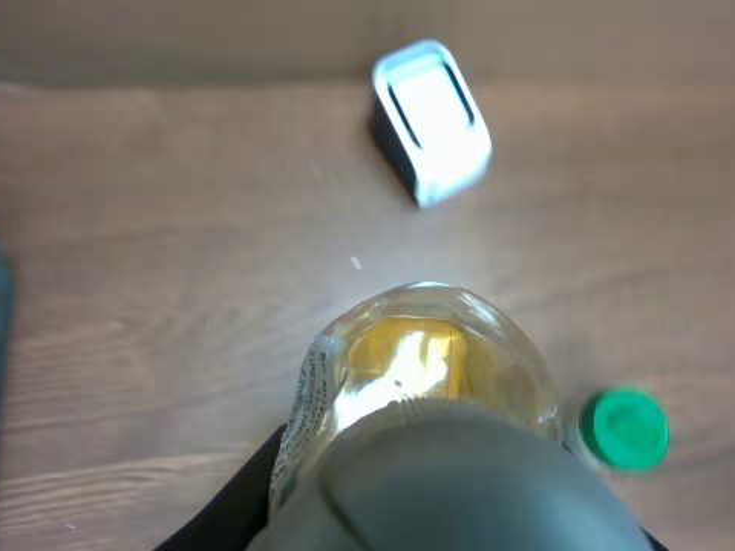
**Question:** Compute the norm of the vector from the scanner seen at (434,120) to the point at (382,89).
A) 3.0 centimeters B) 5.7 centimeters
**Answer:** B)

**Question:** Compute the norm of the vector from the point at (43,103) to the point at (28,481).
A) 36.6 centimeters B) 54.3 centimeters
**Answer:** A)

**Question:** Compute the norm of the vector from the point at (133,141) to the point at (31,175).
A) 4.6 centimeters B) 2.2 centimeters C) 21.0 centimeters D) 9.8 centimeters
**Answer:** D)

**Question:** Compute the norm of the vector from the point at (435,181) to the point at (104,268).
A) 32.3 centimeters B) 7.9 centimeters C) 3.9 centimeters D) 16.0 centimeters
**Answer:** A)

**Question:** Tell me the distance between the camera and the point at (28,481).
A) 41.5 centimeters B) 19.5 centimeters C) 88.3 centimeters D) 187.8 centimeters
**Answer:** A)

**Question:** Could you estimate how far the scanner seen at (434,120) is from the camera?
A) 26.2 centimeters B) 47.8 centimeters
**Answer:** B)

